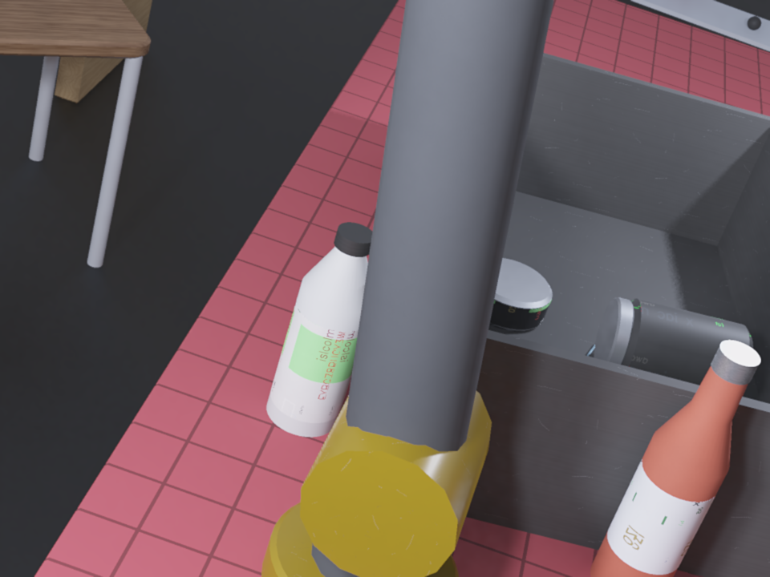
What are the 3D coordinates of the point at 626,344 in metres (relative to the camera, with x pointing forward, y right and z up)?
(1.304, 0.221, -0.051)

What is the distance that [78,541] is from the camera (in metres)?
1.010

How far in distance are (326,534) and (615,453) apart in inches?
10.65

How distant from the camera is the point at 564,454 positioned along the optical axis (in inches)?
43.58

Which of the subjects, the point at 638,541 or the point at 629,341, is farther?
the point at 629,341

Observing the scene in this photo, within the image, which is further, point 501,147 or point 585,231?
point 585,231

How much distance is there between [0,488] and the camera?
6.869ft

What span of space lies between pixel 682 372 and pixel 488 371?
12.17 inches

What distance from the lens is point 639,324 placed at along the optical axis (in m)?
1.305

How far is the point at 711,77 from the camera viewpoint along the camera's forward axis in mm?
2153

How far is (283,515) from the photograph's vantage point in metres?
1.040

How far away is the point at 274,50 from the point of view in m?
3.659

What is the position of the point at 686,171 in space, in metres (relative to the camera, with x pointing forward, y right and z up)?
(1.623, 0.343, 0.134)

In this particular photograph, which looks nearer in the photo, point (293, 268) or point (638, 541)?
point (638, 541)

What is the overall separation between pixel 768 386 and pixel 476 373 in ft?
1.888

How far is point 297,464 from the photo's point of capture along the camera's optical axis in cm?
114.4

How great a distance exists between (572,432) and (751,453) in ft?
0.457
